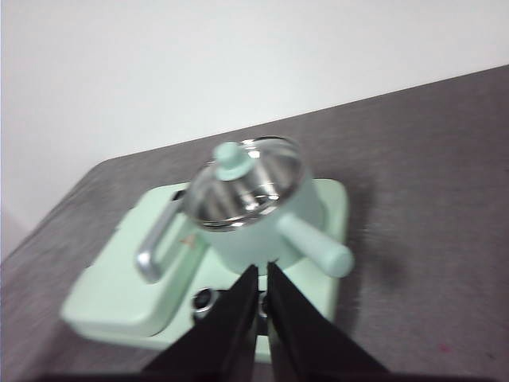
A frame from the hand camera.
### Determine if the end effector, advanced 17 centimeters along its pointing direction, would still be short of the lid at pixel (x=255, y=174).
Yes

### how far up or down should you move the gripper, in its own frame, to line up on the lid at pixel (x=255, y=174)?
Down 6.5 centimeters

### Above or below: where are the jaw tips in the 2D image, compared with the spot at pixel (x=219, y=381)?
Above

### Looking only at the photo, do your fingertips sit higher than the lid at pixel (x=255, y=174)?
No

